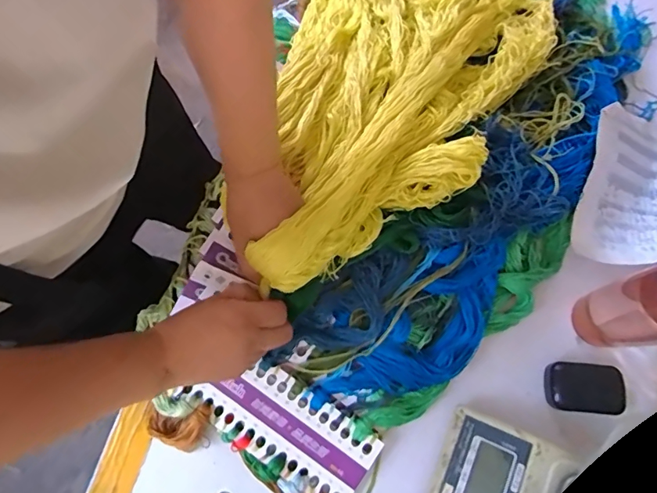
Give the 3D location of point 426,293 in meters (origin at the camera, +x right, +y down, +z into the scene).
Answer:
(0.108, 0.052, 0.495)

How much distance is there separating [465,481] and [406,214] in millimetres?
272

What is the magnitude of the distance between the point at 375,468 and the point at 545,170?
1.253 feet

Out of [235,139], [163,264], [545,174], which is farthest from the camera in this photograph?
[163,264]

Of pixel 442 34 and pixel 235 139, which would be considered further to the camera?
pixel 442 34

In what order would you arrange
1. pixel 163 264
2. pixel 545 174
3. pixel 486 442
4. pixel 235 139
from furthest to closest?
1. pixel 163 264
2. pixel 545 174
3. pixel 486 442
4. pixel 235 139

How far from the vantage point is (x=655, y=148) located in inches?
23.64

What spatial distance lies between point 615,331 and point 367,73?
387 millimetres

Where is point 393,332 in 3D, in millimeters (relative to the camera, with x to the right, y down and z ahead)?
(68, 91, 476)

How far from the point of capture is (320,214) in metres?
0.42

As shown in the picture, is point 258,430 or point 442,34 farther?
point 442,34

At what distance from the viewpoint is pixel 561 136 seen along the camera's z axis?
0.56 m

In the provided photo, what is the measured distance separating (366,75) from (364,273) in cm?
21.9

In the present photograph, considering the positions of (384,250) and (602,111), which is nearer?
(384,250)

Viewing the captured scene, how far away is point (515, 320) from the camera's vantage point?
514 mm

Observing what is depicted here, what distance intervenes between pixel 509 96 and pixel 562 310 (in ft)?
0.87

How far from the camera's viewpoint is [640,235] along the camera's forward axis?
548 millimetres

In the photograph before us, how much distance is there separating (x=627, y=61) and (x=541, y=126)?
184 mm

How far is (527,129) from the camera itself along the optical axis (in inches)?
21.93

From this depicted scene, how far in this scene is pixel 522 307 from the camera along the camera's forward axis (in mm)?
510

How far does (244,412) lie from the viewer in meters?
0.47

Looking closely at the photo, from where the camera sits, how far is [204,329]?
0.40m

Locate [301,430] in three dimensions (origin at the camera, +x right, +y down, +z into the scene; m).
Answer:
(-0.028, 0.192, 0.472)
